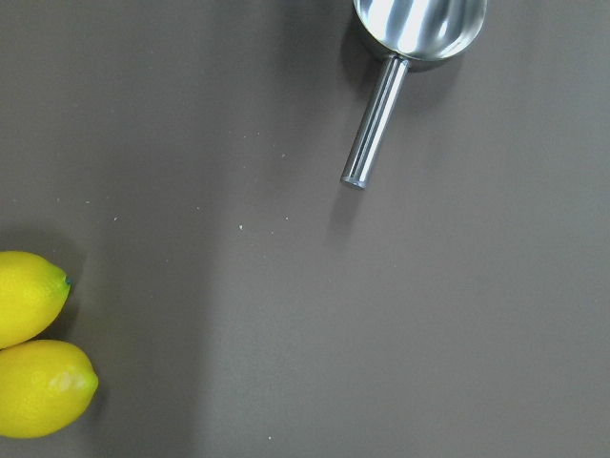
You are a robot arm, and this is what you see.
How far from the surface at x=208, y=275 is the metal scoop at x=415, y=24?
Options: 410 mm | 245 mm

245 mm

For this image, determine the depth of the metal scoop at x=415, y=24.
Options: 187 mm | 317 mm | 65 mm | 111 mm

317 mm

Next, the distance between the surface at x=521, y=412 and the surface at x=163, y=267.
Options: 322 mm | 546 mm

322 mm

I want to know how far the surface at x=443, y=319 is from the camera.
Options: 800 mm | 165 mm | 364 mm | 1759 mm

364 mm

